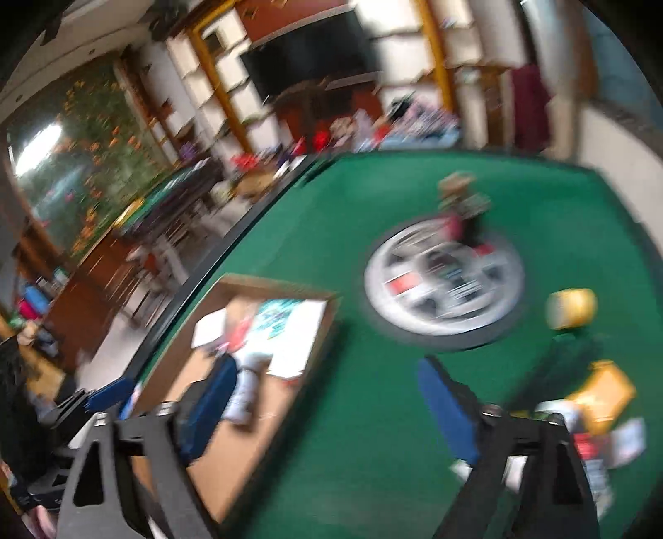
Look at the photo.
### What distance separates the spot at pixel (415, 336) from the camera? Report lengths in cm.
25.4 centimetres.

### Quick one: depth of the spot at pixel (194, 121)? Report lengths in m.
Around 2.498 metres.

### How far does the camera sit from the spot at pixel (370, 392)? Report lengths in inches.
It's 9.1 inches away.

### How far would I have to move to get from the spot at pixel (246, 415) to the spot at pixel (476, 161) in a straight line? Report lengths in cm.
About 64.6 centimetres, straight-line.

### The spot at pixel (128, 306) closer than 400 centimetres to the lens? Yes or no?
Yes.

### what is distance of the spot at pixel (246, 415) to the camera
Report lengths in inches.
About 9.4 inches.

